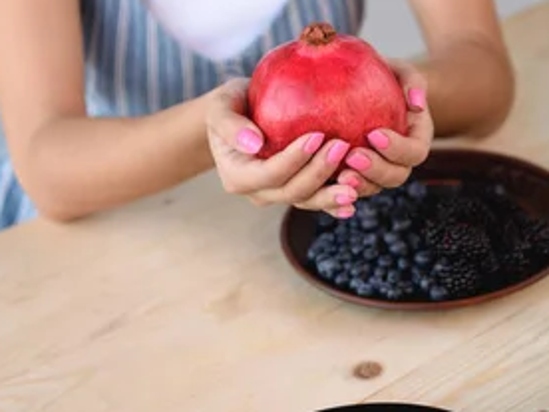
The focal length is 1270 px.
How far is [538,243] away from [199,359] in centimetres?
33

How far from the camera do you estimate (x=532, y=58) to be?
5.22ft

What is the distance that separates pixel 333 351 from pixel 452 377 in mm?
110

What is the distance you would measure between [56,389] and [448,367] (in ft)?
1.08

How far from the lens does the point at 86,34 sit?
163 centimetres

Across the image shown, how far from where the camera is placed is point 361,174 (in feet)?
3.64

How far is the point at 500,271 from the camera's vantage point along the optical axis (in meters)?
1.14

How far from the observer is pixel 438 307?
43.3 inches

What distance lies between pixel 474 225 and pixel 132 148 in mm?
370

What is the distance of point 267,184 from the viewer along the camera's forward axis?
1094mm

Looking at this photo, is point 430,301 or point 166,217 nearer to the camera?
point 430,301

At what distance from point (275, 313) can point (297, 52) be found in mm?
237

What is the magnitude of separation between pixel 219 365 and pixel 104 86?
2.22 ft

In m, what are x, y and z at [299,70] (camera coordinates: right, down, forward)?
(0.02, -0.12, 1.09)

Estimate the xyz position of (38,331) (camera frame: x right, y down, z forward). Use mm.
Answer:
(-210, 112, 1167)

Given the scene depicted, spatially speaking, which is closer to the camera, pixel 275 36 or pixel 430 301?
pixel 430 301

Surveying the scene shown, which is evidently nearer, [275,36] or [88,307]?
[88,307]

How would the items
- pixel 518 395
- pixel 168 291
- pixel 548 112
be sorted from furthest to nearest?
1. pixel 548 112
2. pixel 168 291
3. pixel 518 395

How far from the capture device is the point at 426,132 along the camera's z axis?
3.74 ft

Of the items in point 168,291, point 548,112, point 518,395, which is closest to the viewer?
point 518,395

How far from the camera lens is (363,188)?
113 cm

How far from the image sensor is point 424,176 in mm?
1333

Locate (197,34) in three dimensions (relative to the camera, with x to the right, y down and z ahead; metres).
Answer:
(-0.10, -0.22, 1.63)
